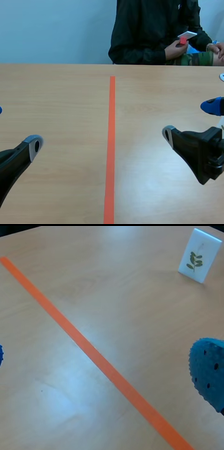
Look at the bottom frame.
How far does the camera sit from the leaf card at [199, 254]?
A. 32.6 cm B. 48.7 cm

B

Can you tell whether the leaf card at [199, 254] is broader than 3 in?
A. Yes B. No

B

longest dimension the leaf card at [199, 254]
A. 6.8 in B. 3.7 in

B

